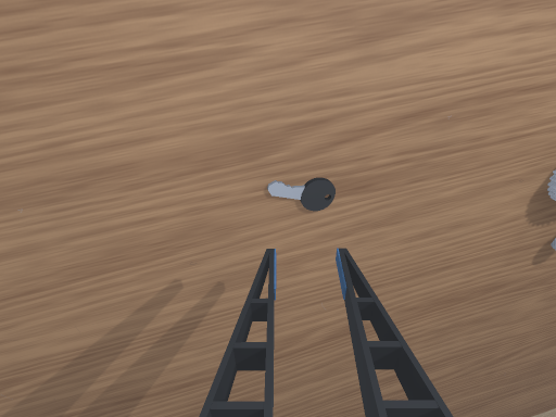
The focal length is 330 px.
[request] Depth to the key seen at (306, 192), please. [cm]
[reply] Approximately 18.2 cm.
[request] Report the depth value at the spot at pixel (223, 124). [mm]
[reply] 154 mm from the camera.
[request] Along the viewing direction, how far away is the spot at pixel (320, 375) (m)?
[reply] Roughly 0.297 m from the viewpoint.
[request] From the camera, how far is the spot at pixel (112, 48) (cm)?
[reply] Approximately 12.8 cm.
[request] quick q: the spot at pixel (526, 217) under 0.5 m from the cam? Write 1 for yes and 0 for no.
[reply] 1
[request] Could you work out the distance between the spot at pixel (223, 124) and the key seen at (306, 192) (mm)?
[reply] That's roughly 58 mm.
